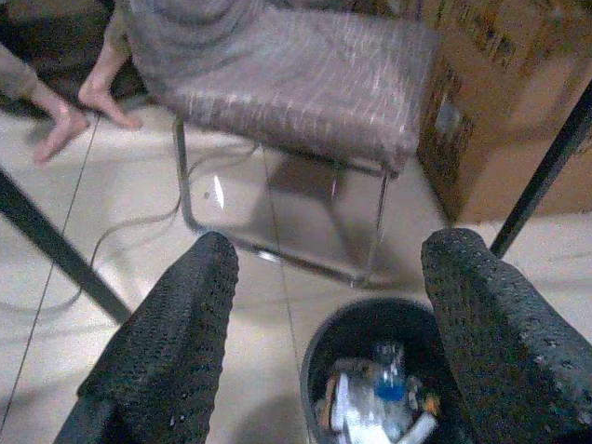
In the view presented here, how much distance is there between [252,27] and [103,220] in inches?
23.32

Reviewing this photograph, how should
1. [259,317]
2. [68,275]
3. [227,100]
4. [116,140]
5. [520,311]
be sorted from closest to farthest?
[520,311] < [68,275] < [227,100] < [259,317] < [116,140]

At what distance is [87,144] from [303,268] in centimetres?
77.8

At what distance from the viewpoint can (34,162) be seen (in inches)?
43.18

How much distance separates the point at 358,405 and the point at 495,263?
595mm

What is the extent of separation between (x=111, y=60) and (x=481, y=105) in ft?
3.201

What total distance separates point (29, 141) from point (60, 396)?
81.3 centimetres

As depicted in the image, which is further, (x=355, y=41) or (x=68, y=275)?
(x=355, y=41)

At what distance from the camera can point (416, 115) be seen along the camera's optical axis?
0.576 metres

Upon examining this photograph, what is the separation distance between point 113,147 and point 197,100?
0.657m

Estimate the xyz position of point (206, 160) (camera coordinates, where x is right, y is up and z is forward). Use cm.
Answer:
(-25.8, 17.6, 109.7)

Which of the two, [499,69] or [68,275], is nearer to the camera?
[68,275]

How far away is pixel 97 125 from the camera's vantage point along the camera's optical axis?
3.965 ft

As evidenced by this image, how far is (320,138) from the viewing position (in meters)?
0.560

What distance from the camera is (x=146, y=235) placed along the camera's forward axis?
929 mm

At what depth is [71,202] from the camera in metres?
0.999

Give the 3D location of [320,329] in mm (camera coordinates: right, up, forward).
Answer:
(34, -147, 515)

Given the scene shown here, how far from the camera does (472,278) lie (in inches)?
3.00

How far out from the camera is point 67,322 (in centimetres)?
79.7

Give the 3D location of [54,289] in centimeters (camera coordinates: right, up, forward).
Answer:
(-53.8, -15.0, 84.6)

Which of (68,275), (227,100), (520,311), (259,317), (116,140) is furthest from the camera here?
(116,140)

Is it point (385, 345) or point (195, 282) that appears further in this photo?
point (385, 345)

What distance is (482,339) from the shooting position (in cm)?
6.9
